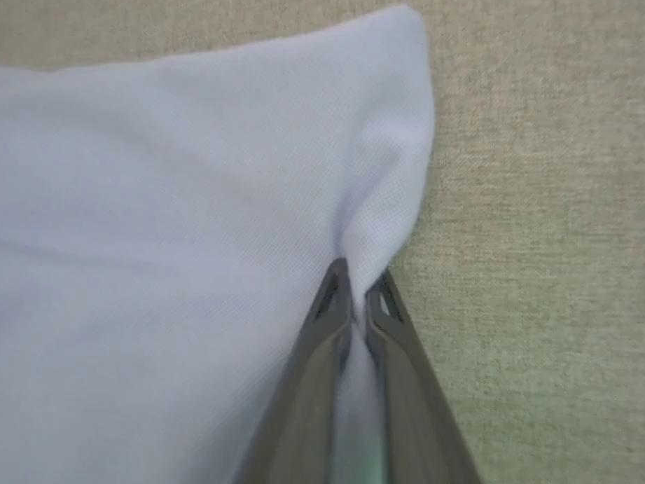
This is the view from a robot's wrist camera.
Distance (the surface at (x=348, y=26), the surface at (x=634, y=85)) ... 3.2 inches
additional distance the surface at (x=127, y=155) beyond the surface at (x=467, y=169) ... 1.4 inches
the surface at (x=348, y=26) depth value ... 4.2 inches
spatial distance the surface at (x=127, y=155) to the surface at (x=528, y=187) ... 5.3 inches
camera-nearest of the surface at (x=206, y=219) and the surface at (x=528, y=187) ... The surface at (x=528, y=187)
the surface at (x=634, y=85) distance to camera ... 3.2 inches
